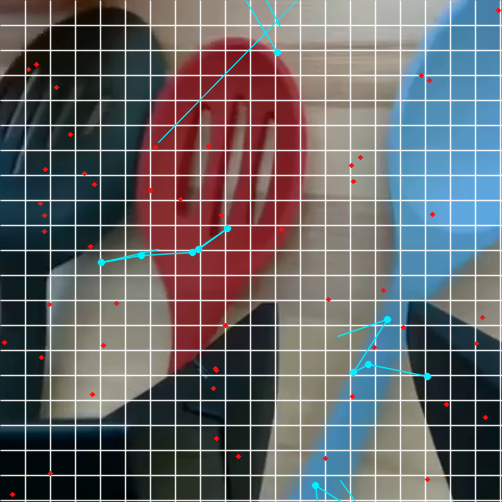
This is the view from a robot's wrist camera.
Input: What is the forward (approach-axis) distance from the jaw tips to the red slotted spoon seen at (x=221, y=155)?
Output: 6 cm
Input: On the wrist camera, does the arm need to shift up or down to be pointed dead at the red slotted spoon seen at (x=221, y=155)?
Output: Up
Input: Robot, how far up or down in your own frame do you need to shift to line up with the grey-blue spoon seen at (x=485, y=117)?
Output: Up by 4 cm
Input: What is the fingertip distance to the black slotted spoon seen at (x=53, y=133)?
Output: 12 cm
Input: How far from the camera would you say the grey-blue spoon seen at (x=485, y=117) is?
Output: 14 cm
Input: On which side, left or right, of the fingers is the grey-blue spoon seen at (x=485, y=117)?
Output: Right
